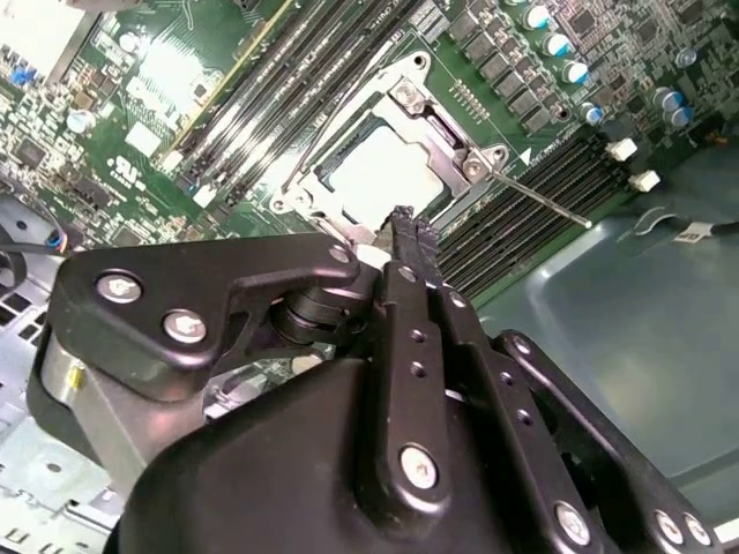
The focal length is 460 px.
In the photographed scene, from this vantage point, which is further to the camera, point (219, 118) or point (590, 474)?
point (219, 118)

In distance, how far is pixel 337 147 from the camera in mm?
211

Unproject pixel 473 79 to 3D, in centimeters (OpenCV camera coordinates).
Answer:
(4.6, -8.5, 19.8)

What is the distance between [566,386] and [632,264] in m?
0.122

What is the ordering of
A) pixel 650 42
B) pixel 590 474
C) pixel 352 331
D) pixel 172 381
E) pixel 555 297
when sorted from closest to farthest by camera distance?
pixel 172 381
pixel 590 474
pixel 352 331
pixel 650 42
pixel 555 297

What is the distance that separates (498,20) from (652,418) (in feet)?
0.529

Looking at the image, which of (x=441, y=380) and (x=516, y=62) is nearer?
(x=441, y=380)

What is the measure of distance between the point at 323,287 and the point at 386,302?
0.050 feet

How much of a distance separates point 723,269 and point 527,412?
135mm

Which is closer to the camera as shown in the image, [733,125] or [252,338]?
[252,338]

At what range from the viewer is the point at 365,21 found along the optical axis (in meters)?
0.186

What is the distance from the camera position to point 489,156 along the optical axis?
0.214 meters

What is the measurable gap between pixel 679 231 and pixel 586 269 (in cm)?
4.2

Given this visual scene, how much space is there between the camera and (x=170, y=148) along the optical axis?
20.0cm

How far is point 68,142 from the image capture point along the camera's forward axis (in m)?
0.217

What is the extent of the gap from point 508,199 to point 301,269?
0.505 feet

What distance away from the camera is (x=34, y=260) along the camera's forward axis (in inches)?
10.51

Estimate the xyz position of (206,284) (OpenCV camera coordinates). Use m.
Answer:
(-0.028, 0.002, 0.081)

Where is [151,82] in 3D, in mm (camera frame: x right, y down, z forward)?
(-96, -86, 202)

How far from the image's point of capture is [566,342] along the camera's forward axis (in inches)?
7.90

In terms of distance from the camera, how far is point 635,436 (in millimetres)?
151

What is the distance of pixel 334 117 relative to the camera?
20.6 centimetres

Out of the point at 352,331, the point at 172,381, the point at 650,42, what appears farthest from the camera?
the point at 650,42
